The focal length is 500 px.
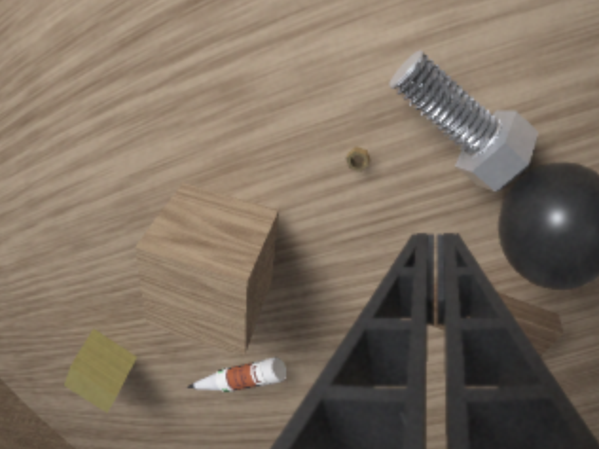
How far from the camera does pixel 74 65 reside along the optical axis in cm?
24.2

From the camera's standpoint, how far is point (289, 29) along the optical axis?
0.203m

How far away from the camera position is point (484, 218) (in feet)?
0.774

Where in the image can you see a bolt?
(469, 124)

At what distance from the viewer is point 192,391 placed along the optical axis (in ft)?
1.299

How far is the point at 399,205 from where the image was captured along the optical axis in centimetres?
24.3

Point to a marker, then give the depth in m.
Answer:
(245, 376), 0.337 m

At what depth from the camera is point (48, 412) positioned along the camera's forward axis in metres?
0.528

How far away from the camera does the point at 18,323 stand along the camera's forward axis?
0.418 meters

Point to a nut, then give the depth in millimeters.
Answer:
[359, 165], 231 millimeters

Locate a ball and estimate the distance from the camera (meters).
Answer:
(562, 226), 0.171 meters
